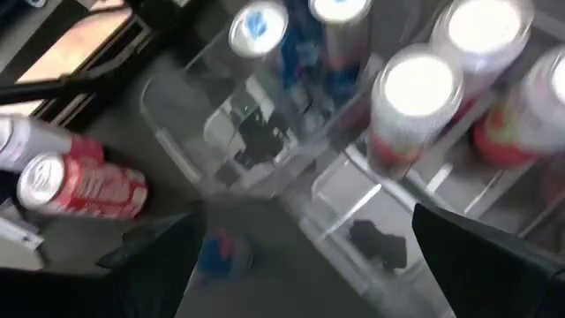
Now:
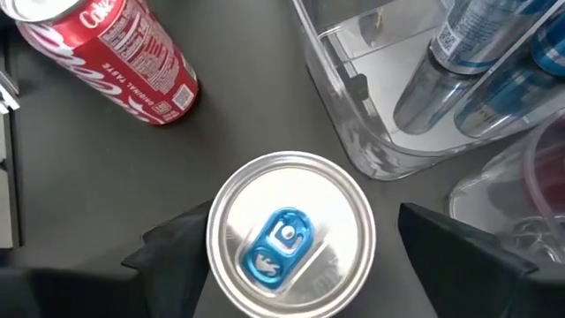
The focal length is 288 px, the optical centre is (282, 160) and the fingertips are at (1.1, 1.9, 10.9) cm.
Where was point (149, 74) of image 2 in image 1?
[111, 196]
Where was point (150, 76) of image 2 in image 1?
[112, 197]
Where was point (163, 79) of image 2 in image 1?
[121, 194]
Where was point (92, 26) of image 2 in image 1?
[71, 191]
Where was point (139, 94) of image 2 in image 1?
[111, 208]
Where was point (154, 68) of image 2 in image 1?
[113, 192]
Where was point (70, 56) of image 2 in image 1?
[66, 209]
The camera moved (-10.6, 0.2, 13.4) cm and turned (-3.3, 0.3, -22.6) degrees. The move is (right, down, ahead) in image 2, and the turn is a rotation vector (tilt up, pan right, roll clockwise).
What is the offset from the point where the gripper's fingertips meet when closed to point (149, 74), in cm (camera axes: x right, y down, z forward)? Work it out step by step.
Match in image 1: (111, 196)
Lens distortion: small
With the camera's turn undone = (111, 196) rotated by (3.3, -0.3, 22.6) degrees = (111, 111)
Parallax in x = 111 − 149 = -38 px
Pixels from centre = 111 − 282 = -171 px
Depth = (focal length × move right − pixels from centre × move ahead) ÷ parallax = (288 × (-10.6) − (-171) × 13.4) ÷ (-38) = (-3052.8 − (-2291.4)) ÷ (-38) = -761.4 ÷ (-38) = 20.0 cm
Right of the camera = (x − centre x) × depth ÷ focal length = (149 − 282) × 20.0 ÷ 288 = -9.2 cm
Down from the camera = (y − centre y) × depth ÷ focal length = (74 − 160) × 20.0 ÷ 288 = -6.0 cm
From the fingertips = (right, down, depth) − fingertips = (-9.2, -6.0, 20.0) − (1.1, 1.9, 10.9) = (-10.3, -7.9, 9.1) cm
Between the fingers? no
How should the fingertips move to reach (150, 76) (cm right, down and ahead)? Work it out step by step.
Match in image 1: (112, 197)
Lens distortion: small
With the camera's turn undone = (112, 197) rotated by (3.3, -0.3, 22.6) degrees = (112, 112)
Parallax in x = 112 − 150 = -38 px
Pixels from centre = 112 − 282 = -170 px
Depth = (focal length × move right − pixels from centre × move ahead) ÷ parallax = (288 × (-10.6) − (-170) × 13.4) ÷ (-38) = (-3052.8 − (-2278)) ÷ (-38) = -774.8 ÷ (-38) = 20.4 cm
Right of the camera = (x − centre x) × depth ÷ focal length = (150 − 282) × 20.4 ÷ 288 = -9.3 cm
Down from the camera = (y − centre y) × depth ÷ focal length = (76 − 160) × 20.4 ÷ 288 = -5.9 cm
From the fingertips = (right, down, depth) − fingertips = (-9.3, -5.9, 20.4) − (1.1, 1.9, 10.9) = (-10.4, -7.8, 9.5) cm
Between the fingers? no
